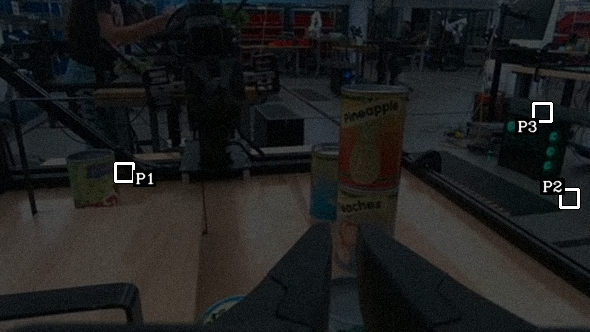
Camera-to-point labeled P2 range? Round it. 9 feet
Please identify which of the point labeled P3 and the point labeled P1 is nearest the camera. The point labeled P1
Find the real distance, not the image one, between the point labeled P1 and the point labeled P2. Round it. 10 feet
